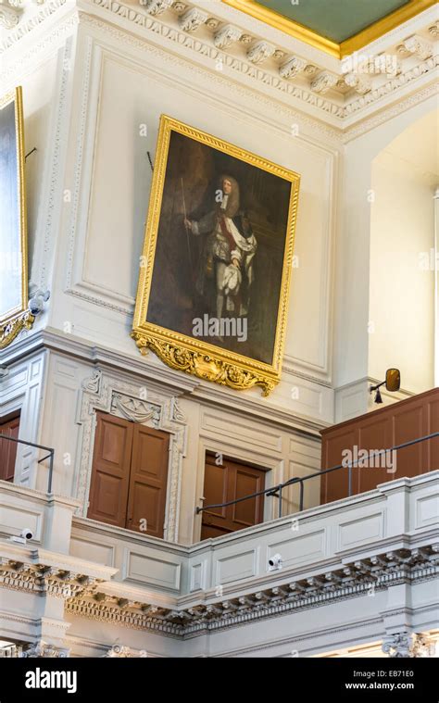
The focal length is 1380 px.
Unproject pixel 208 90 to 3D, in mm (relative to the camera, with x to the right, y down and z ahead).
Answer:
(-138, -3395, 17875)

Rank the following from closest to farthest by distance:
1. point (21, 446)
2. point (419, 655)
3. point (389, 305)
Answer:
point (419, 655) < point (21, 446) < point (389, 305)

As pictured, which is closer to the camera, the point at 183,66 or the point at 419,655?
the point at 419,655

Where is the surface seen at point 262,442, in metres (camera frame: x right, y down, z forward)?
(0.53, 1.13, 17.05)

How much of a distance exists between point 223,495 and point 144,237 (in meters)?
3.25

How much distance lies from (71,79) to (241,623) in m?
6.91

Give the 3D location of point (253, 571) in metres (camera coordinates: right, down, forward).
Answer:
(0.36, 2.34, 14.58)

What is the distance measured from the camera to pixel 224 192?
17.3 meters

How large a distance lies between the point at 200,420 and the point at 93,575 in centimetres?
324

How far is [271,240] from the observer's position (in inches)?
693

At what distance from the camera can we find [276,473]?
17.0 m

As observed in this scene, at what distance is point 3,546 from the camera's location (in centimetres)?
1334

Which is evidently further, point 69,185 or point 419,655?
point 69,185

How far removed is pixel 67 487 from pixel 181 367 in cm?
220

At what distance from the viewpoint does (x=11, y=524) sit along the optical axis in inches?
543

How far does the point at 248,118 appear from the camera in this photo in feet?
59.6

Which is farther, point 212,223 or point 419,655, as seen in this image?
point 212,223

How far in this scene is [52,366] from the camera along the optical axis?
51.1 feet

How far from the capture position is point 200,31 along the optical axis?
17.8 m

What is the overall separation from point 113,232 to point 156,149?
49.5 inches

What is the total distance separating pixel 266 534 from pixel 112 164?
16.5 ft

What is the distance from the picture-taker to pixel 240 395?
16906 millimetres

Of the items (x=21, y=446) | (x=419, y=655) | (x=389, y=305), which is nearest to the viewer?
(x=419, y=655)
